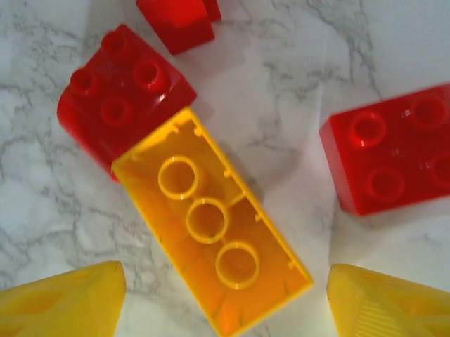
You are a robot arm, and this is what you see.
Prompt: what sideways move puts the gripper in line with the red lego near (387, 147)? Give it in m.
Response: 0.045 m right

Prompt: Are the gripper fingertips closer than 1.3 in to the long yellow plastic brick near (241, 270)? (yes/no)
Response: yes

